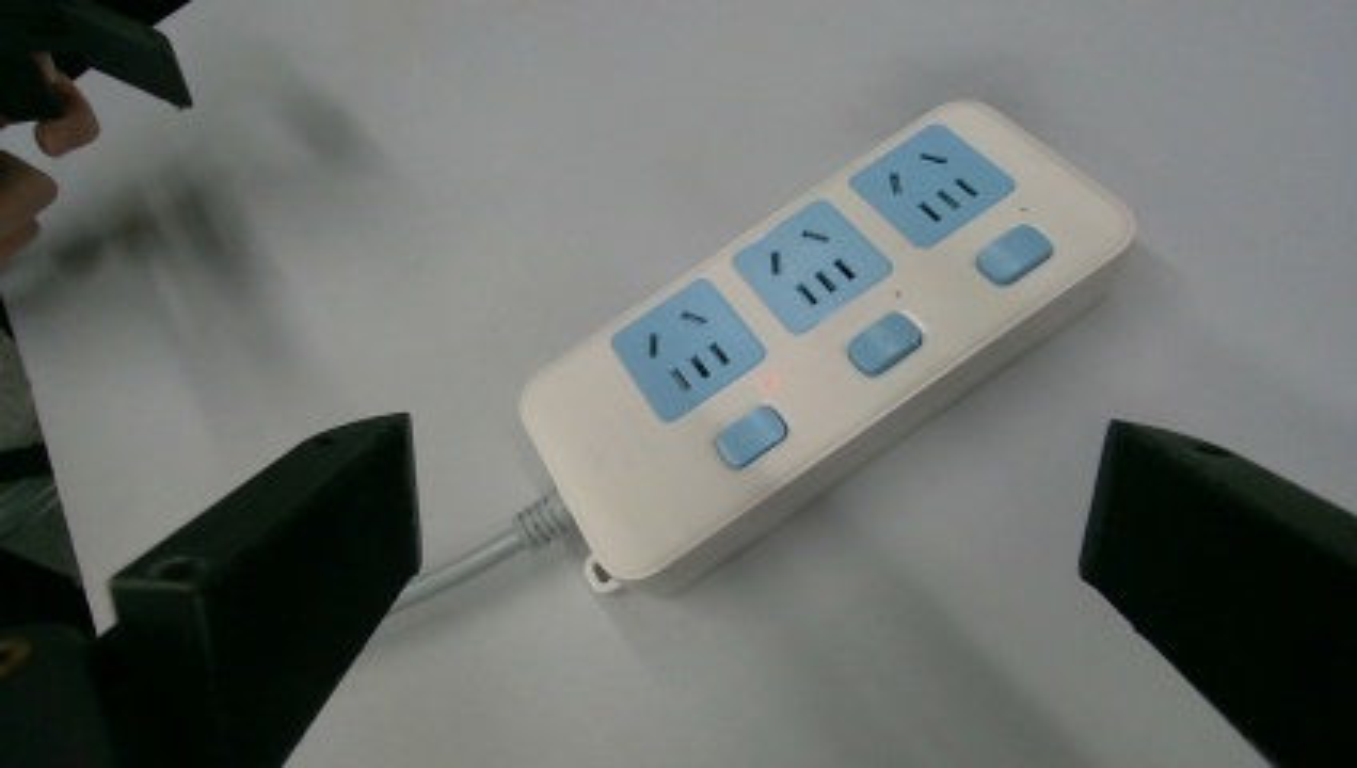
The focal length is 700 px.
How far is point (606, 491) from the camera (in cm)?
18.3
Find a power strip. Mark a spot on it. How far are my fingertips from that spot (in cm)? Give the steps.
Where the fingertips would meet: at (732, 424), depth ≈ 11.2 cm
Power strip: at (900, 280), depth ≈ 18.7 cm
Forward = object depth − fingertip depth = 18.7 − 11.2 = 7.5 cm
Right of the fingertips ≈ 5.1 cm
Down from the fingertips ≈ -3.4 cm
Total distance = √(forward² + right² + down²) = √(7.5² + 5.1² + (-3.4)²) = 9.7 cm
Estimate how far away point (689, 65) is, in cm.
28.8
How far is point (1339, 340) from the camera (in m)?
0.18
